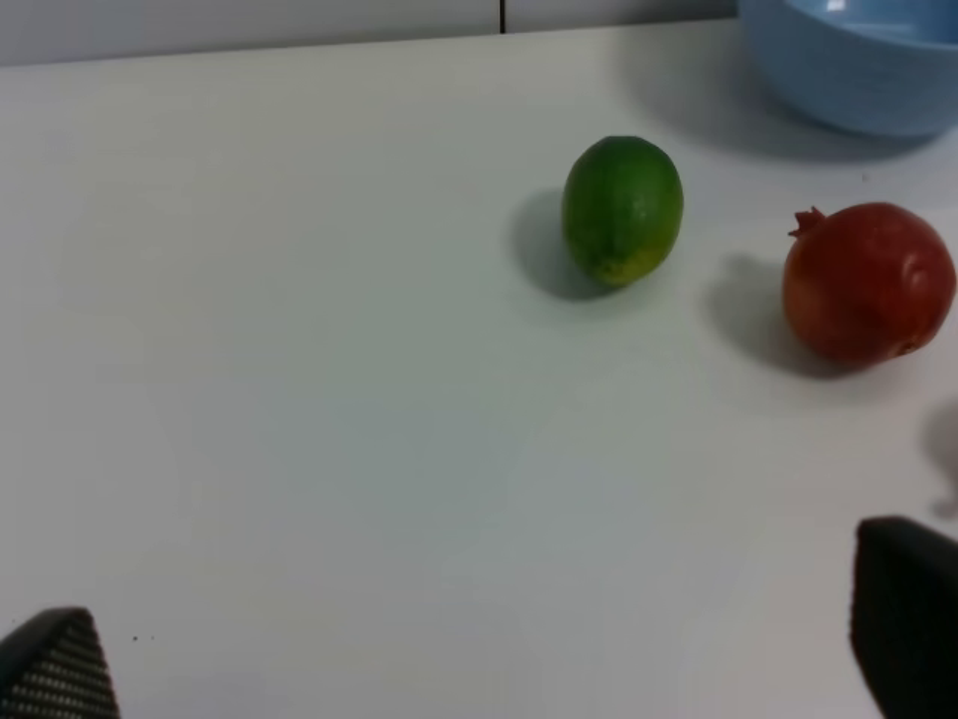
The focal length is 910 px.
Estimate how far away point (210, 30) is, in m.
0.63
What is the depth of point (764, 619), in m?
0.36
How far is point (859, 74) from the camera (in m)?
0.50
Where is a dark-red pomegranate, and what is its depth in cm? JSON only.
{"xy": [868, 283], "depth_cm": 39.5}
